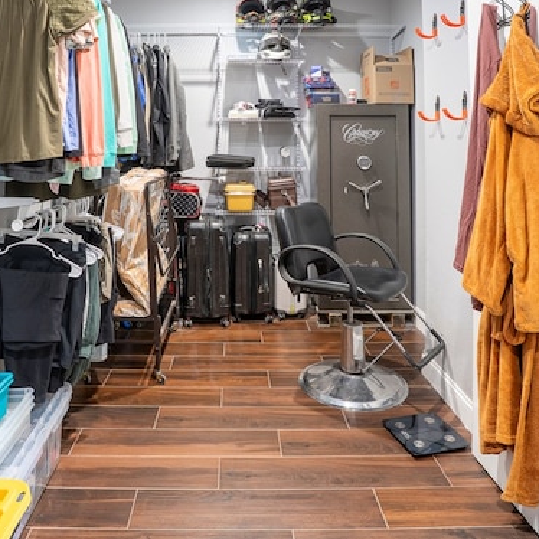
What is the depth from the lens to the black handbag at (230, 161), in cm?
428.1
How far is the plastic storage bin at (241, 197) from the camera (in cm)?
426.6
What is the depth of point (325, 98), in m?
4.262
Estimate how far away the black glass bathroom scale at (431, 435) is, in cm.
249.8
